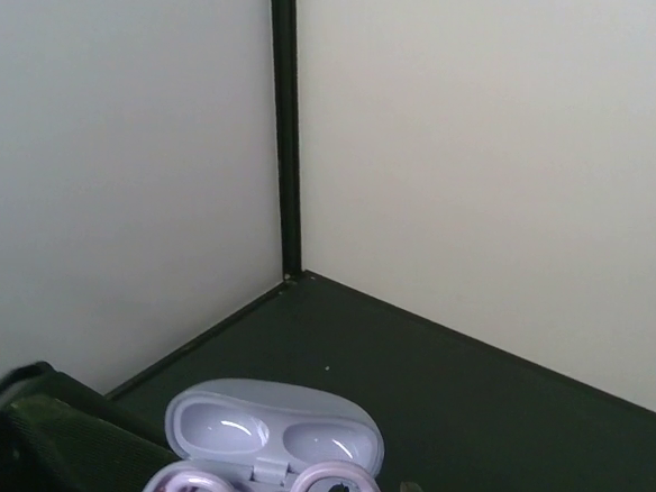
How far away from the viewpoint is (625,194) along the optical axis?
22.38 inches

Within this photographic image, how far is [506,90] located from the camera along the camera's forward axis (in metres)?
0.615

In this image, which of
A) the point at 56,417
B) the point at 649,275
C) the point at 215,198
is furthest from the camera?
the point at 215,198

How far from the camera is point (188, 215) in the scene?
77.4 cm

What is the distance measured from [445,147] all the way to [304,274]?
0.402 metres

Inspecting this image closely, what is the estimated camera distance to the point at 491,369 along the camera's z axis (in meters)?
0.721

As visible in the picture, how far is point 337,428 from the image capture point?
0.447 ft

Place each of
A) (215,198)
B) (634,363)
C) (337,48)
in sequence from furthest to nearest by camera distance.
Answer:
(215,198)
(337,48)
(634,363)

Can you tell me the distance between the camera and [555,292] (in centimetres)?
67.3

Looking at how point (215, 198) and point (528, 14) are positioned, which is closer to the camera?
point (528, 14)

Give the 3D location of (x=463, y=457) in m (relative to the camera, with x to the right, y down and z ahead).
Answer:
(0.166, 0.259, 0.585)

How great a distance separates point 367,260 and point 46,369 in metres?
0.720

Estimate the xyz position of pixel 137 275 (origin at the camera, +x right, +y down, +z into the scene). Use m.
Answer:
(-0.277, 0.044, 0.732)

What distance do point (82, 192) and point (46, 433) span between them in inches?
21.99

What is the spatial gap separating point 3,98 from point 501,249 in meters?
0.643

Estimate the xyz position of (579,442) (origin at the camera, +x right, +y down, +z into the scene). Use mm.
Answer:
(322, 252, 601)

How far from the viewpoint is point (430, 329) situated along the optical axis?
31.80 inches

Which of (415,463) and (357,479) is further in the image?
(415,463)

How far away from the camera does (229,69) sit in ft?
2.481

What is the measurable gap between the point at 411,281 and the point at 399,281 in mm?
26

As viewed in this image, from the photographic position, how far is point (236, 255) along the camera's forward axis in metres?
0.885

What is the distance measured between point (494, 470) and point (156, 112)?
63.5 centimetres

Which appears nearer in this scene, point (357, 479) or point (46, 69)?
point (357, 479)
